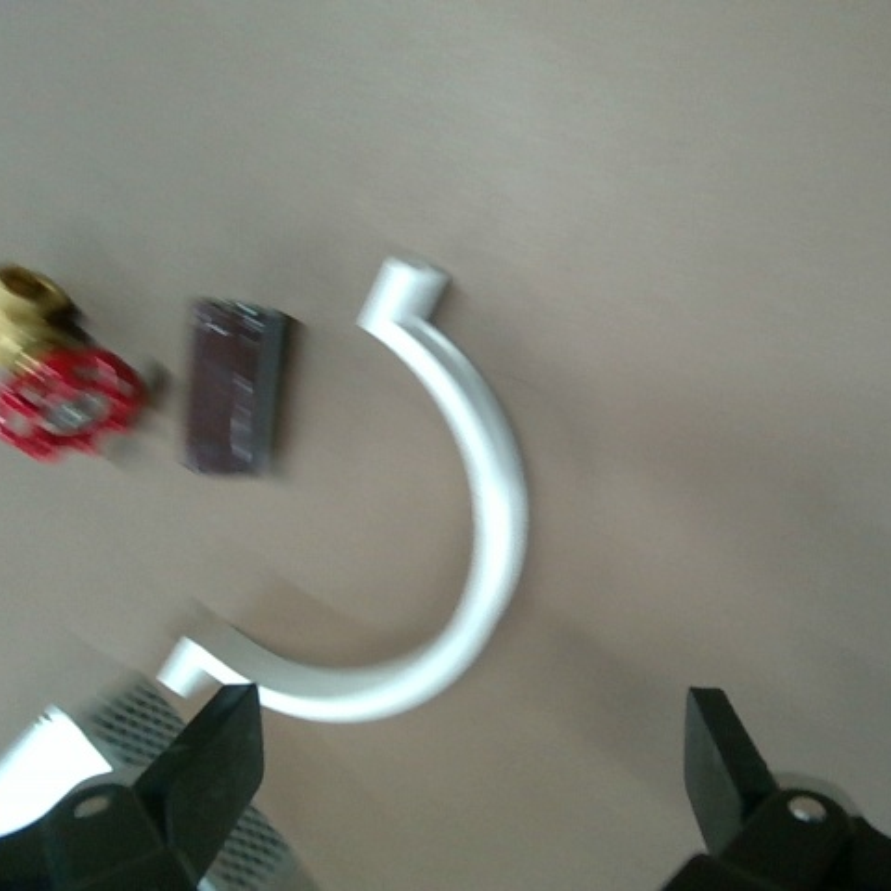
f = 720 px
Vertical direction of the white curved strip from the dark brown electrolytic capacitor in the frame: down
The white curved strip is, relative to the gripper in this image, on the left.
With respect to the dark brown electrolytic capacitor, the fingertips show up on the right side of the frame.
